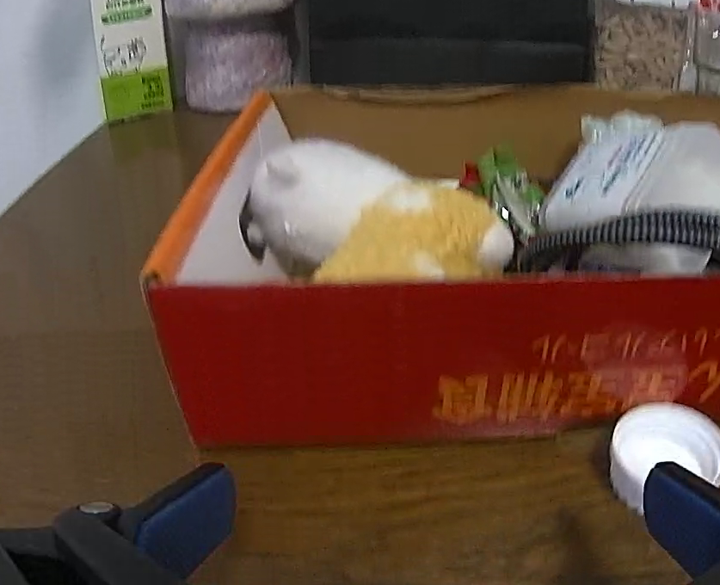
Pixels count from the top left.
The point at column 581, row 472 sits 0.205 meters from the camera.
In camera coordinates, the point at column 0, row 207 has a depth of 0.797 meters.
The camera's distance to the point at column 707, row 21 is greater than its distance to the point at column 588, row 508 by 0.341 meters.
